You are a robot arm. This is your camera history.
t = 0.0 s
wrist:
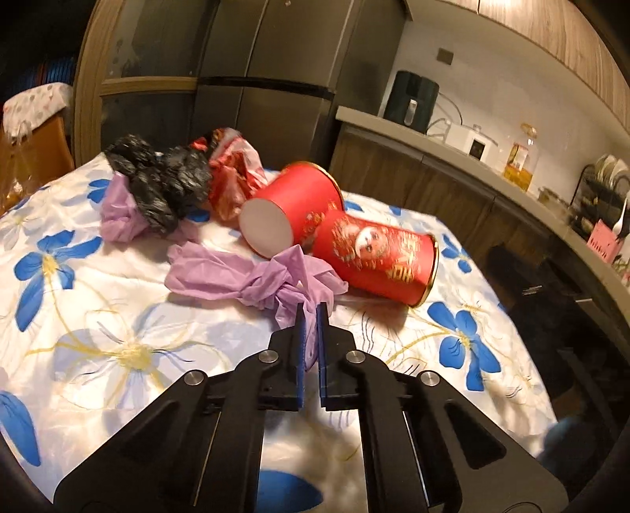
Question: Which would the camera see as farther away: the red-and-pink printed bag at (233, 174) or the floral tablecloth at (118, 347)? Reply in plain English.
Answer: My answer is the red-and-pink printed bag.

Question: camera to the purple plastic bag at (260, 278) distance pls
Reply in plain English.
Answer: 12.9 centimetres, roughly.

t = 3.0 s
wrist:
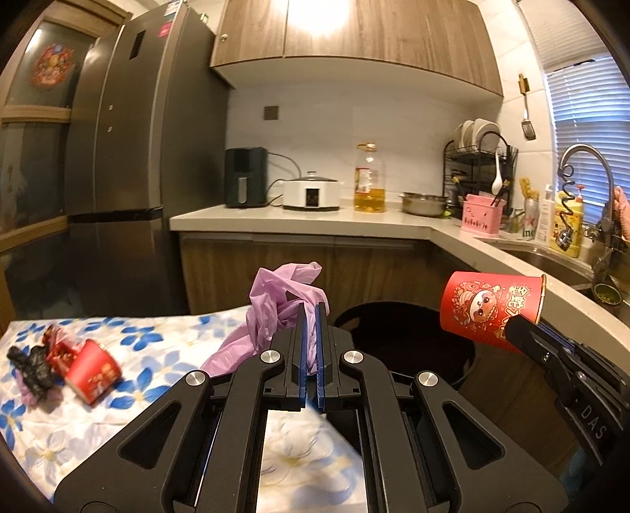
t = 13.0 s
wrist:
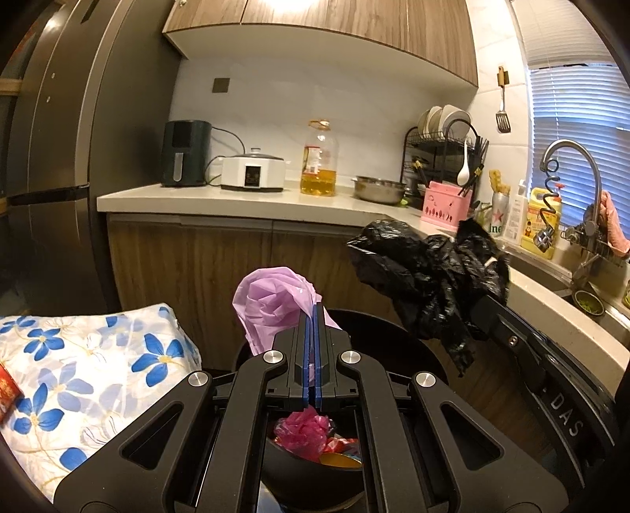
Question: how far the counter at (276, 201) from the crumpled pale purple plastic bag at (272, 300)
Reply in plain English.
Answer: ~56.4 centimetres

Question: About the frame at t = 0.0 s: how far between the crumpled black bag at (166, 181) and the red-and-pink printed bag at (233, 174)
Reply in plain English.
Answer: Best guess: 6.0 centimetres.

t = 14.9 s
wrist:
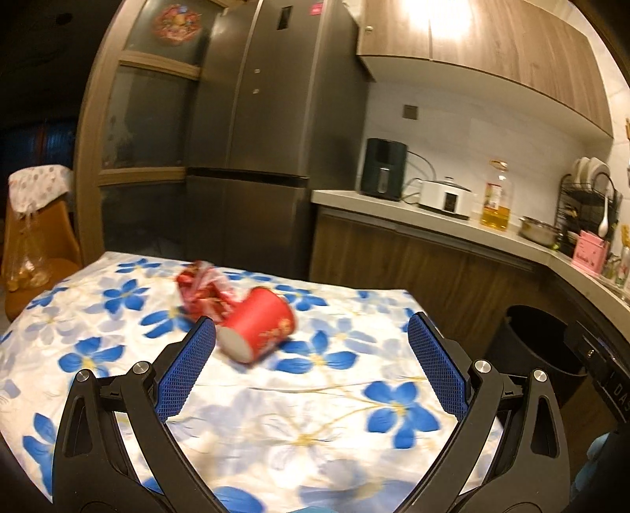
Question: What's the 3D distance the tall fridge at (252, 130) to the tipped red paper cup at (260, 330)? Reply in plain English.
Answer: 84.4 centimetres or so.

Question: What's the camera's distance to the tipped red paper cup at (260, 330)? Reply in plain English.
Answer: The camera is 25.0 centimetres from the tipped red paper cup at (260, 330).

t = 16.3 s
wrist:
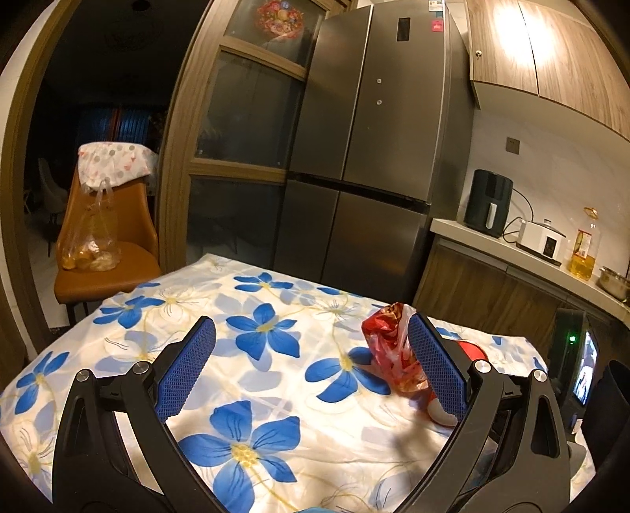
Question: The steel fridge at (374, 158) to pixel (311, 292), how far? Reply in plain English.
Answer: 62.4 centimetres or so.

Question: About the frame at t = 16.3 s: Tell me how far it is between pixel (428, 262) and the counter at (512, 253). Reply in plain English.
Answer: It's about 34.1 centimetres.

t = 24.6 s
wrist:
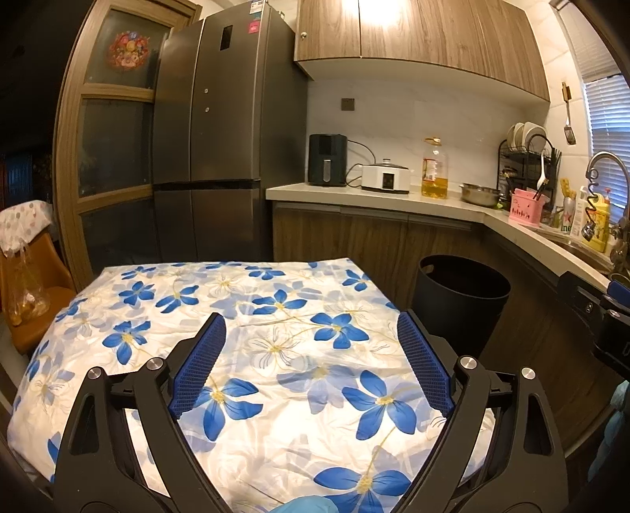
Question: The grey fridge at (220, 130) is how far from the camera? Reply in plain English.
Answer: Its depth is about 90.6 centimetres.

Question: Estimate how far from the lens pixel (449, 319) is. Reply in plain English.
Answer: Close to 37.9 centimetres.

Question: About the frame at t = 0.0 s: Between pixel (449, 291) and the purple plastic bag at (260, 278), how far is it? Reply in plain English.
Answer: They're about 21.5 centimetres apart.

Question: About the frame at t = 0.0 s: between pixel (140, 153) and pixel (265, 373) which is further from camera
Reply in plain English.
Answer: Pixel (140, 153).

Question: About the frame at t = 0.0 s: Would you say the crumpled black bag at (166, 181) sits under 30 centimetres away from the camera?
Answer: Yes

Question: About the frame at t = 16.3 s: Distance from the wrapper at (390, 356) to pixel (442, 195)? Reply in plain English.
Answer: 84.3 centimetres

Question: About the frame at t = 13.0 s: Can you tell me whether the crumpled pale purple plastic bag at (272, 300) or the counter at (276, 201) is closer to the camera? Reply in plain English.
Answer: The crumpled pale purple plastic bag, by the look of it.

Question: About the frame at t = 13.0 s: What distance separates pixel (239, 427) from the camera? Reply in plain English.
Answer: Roughly 4.9 centimetres.

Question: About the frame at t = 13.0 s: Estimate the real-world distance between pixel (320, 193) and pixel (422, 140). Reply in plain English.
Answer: They're about 62.1 centimetres apart.

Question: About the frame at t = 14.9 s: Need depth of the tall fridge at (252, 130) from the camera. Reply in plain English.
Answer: It's about 85.1 centimetres away.

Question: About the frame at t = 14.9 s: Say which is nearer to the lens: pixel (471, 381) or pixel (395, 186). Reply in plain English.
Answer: Pixel (471, 381), by the look of it.

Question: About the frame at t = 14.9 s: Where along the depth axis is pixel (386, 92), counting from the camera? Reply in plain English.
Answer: That's 118.0 centimetres.

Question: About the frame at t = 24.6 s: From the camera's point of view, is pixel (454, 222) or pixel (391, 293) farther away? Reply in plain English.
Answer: The farther one is pixel (391, 293).

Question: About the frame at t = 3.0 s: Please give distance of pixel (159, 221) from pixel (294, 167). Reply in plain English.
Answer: Looks like 78.8 centimetres.

